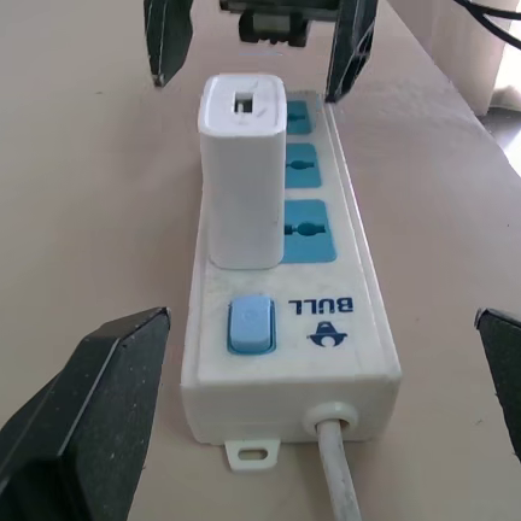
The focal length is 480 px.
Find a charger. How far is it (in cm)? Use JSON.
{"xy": [244, 167], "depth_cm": 12.3}
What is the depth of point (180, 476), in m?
0.14
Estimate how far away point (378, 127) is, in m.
0.28
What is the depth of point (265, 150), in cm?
12.0
